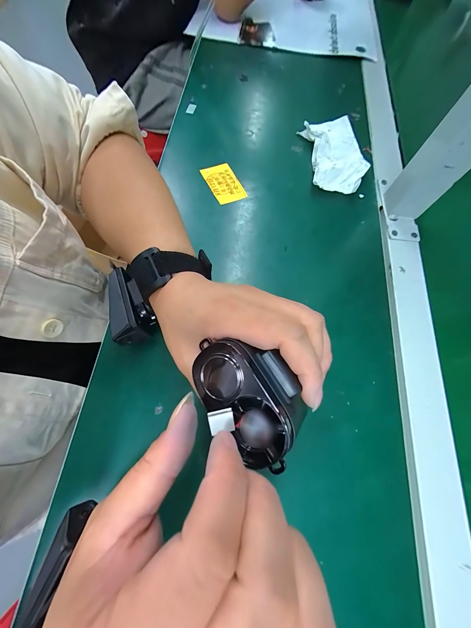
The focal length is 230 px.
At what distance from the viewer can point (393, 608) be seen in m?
0.174

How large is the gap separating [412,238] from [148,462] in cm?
35.4

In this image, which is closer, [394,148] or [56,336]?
[56,336]

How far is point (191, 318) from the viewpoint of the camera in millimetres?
146

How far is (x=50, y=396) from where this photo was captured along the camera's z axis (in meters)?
0.179

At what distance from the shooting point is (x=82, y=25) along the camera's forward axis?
0.535m

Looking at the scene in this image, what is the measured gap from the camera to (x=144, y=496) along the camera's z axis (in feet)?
0.325

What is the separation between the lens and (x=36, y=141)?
7.66 inches

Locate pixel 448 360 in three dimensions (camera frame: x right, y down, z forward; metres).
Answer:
(0.516, 0.112, 0.568)

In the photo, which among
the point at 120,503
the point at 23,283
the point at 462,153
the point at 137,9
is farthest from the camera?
the point at 137,9

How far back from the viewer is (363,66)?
0.431 metres

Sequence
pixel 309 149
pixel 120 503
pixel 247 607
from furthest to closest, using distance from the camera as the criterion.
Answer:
pixel 309 149 > pixel 120 503 > pixel 247 607

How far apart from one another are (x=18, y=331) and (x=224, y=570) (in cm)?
19.3

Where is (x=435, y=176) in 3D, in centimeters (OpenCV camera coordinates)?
(21.0, -14.5, 24.7)

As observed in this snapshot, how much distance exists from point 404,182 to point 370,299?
14.8 cm

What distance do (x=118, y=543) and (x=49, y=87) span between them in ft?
1.063

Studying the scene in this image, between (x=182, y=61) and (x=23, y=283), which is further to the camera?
(x=182, y=61)

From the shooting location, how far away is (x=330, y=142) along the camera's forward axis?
0.322 m

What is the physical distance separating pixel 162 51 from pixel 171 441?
0.806 meters

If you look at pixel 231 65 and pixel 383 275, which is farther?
pixel 231 65

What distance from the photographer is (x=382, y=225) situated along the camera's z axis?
0.296 meters

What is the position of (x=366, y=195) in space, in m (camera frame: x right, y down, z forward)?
(0.175, -0.158, 0.314)

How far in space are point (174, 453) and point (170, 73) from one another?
0.792 metres
